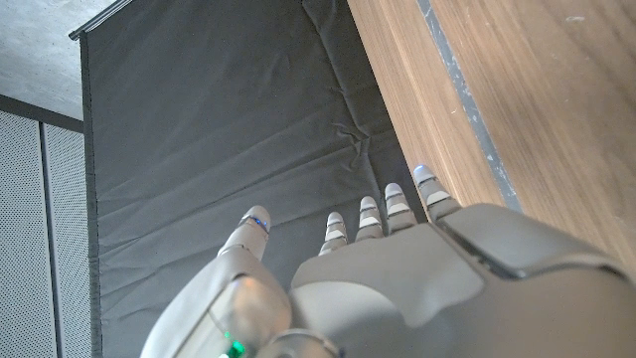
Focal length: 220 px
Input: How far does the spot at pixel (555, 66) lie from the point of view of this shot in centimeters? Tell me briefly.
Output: Roughly 12.3 cm.
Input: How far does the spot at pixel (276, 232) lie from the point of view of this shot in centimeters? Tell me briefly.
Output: Roughly 46.9 cm.
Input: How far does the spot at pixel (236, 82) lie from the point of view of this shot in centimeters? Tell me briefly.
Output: Roughly 55.6 cm.
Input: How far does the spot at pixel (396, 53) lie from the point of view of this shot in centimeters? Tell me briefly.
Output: Roughly 33.9 cm.
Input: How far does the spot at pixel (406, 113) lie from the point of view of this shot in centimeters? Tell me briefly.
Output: Roughly 36.5 cm.
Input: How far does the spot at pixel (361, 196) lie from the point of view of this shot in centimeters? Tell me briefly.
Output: Roughly 45.0 cm.
